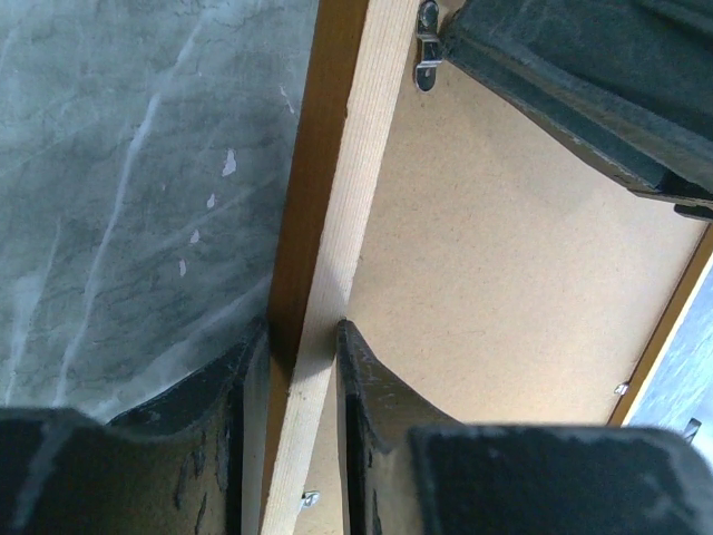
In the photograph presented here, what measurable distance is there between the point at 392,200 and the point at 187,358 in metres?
0.08

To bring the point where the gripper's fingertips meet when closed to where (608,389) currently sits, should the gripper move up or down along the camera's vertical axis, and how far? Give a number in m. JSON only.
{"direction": "down", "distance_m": 0.071}

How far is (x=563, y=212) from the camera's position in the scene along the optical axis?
0.22 metres

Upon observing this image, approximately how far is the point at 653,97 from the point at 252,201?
0.321 feet

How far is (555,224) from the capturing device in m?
0.22

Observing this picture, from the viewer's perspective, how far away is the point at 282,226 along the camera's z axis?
0.457ft

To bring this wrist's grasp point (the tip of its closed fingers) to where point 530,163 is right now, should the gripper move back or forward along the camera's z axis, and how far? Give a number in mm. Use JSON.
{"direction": "forward", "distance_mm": 38}

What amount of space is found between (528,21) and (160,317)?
0.12m

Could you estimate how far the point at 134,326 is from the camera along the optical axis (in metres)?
0.12

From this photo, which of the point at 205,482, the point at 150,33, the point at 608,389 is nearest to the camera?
the point at 205,482

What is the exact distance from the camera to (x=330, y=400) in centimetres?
17.9

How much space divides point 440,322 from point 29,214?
14.7 centimetres

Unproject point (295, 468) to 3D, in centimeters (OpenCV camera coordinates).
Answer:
(-2.1, 6.8, 16.0)

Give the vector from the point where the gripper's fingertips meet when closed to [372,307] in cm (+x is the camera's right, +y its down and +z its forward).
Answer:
(2.1, -0.5, 1.9)

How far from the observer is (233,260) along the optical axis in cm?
13.5

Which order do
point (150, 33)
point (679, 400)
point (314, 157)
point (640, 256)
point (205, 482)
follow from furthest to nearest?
point (679, 400) → point (640, 256) → point (314, 157) → point (150, 33) → point (205, 482)

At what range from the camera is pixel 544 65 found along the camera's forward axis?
0.11 m

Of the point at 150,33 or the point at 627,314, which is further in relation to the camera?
the point at 627,314

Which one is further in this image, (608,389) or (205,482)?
(608,389)

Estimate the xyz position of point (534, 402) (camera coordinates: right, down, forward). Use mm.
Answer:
(104, 80, 289)

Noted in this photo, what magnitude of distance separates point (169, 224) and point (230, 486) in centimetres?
6.6

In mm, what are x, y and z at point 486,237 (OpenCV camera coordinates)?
(50, -11, 190)

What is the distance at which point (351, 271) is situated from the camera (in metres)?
0.14

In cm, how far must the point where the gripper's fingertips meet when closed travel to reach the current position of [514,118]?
10.2

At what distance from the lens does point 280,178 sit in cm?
13.3

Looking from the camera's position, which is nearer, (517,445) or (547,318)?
(517,445)

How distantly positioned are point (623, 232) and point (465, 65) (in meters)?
0.17
